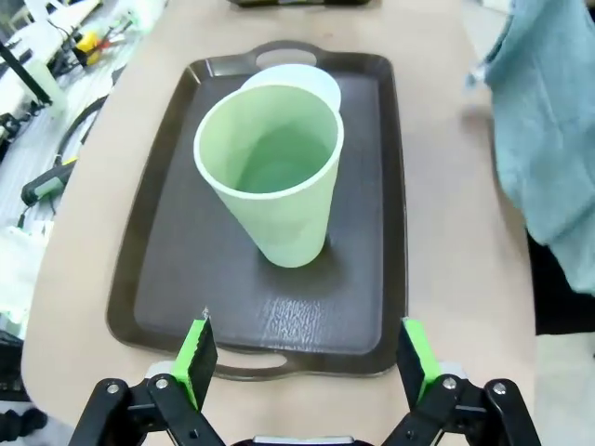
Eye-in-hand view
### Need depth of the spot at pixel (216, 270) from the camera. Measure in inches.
12.8 inches

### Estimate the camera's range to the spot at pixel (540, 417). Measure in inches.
35.3 inches

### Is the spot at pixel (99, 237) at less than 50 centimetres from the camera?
yes

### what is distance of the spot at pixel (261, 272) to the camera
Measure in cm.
32.0 centimetres

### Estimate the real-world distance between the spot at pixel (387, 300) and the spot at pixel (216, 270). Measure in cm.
16.7 centimetres

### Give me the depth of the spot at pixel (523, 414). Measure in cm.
6.9 centimetres

